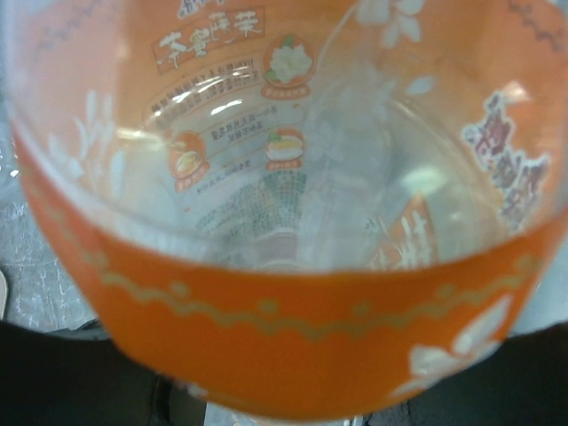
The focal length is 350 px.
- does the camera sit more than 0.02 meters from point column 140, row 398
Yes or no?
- Yes
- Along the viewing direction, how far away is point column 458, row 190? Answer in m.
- Point column 458, row 190 is at a depth of 0.370 meters.
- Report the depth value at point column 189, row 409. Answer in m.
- The distance from the camera to point column 189, row 409 is 0.030 meters.
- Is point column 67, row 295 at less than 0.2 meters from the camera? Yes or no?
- No
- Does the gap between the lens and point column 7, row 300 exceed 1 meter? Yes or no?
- No
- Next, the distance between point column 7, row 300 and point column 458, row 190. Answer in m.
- The Euclidean distance from point column 7, row 300 to point column 458, row 190 measures 0.556 meters.
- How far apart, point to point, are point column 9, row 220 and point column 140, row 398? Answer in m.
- The real-world distance between point column 9, row 220 and point column 140, row 398 is approximately 0.524 meters.
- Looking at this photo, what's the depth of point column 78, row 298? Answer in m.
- Looking through the camera, point column 78, row 298 is about 0.423 meters away.
